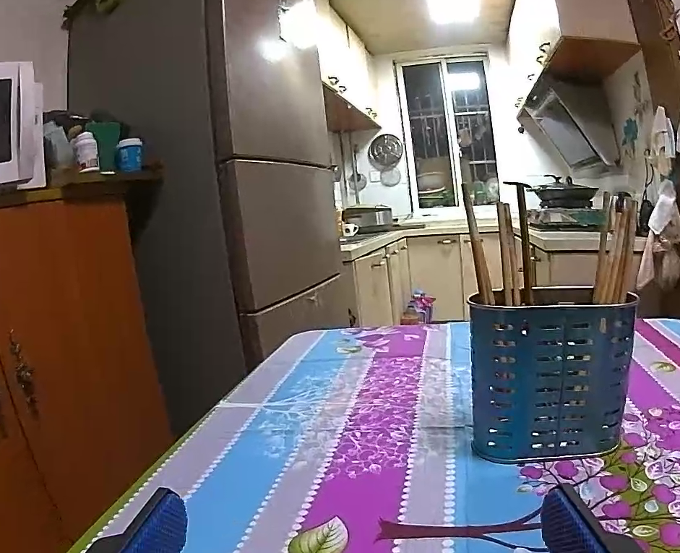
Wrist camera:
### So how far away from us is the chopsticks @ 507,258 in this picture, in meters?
I'd say 0.395 meters.

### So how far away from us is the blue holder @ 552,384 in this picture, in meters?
I'd say 0.329 meters.

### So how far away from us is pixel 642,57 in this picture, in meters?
I'd say 1.451 meters.

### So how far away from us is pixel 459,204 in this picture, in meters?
I'd say 3.714 meters.

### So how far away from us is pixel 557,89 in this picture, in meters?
I'd say 2.063 meters.

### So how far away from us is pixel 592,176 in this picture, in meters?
I'd say 2.407 meters.

